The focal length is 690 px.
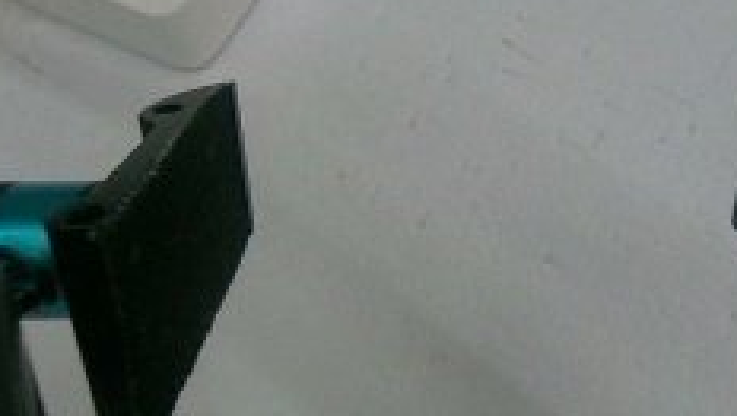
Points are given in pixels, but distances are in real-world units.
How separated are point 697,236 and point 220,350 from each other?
13.7 centimetres

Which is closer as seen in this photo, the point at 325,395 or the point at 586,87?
the point at 325,395

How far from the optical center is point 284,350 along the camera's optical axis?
0.628 feet

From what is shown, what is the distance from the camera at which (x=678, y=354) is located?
180mm

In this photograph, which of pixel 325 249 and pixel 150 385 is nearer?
pixel 150 385

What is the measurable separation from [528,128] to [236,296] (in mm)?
99

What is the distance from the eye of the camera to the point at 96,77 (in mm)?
231

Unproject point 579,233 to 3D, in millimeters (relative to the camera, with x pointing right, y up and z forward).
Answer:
(61, -7, 195)

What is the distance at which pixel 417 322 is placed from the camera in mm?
190

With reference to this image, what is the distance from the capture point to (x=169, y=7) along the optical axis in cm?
20.3

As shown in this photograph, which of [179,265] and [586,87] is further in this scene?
[586,87]

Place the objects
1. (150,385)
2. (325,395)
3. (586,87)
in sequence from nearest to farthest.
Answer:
(150,385) → (325,395) → (586,87)

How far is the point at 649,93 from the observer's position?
0.687 ft

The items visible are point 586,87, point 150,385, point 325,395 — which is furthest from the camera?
point 586,87

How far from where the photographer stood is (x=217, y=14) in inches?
8.59

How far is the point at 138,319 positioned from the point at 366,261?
12.0 cm

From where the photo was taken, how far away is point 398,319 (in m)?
0.19

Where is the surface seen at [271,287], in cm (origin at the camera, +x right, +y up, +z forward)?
(-2.6, -2.2, 19.8)

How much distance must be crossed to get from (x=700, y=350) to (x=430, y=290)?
74 mm

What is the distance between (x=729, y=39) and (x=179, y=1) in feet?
0.57

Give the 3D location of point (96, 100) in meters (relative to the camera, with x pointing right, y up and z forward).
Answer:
(-0.086, 0.035, 0.228)

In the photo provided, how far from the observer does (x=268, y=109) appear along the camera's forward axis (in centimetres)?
22.0

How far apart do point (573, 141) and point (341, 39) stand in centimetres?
8.3
